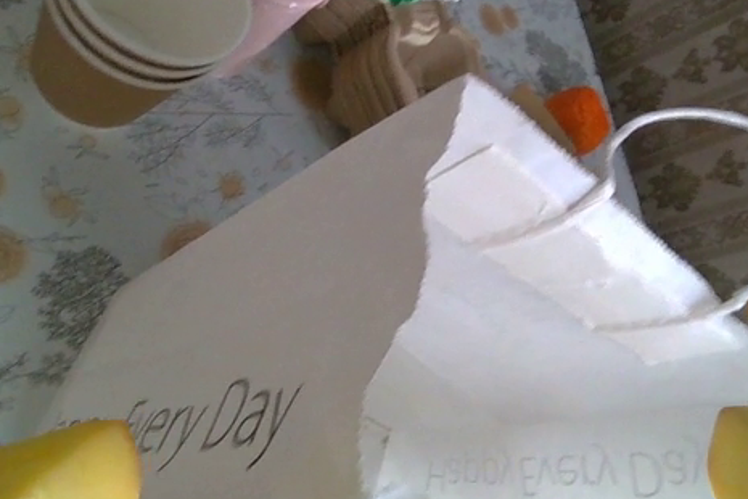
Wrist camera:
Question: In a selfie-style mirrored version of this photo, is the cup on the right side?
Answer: yes

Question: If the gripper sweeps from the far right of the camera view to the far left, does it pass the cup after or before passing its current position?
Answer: after

